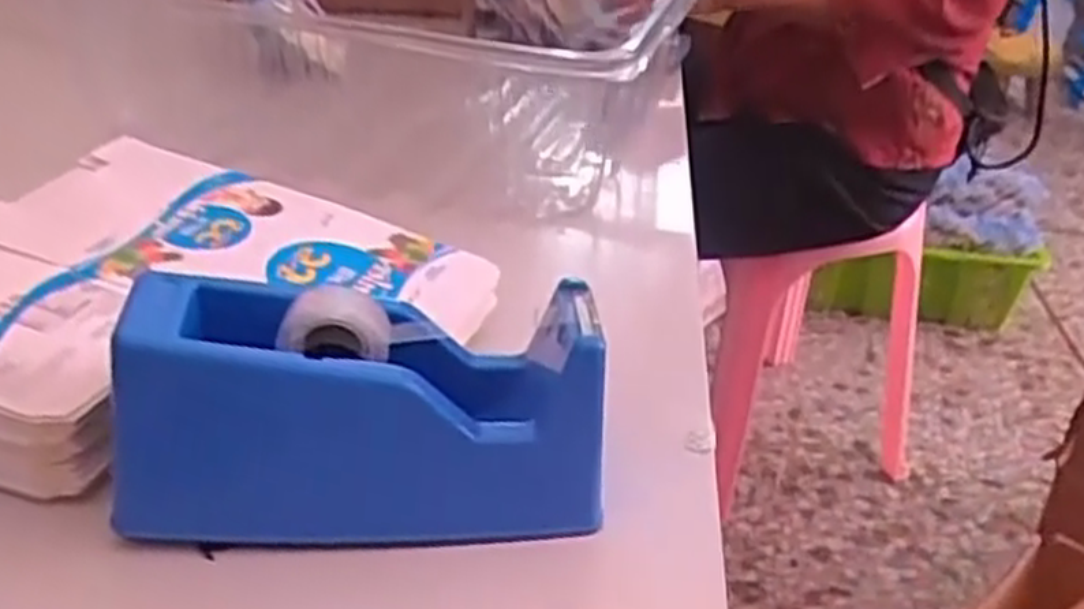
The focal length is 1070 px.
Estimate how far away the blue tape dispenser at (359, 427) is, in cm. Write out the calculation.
Edge pixels: (112, 399), (602, 411)
Physical size ≈ 21.1 cm
Size in pixels = sqrt((602 - 112)^2 + (411 - 399)^2) = 490 px
Depth = focal length * physical size / size in pixels = 1070 * 21.1 / 490 = 46.1 cm
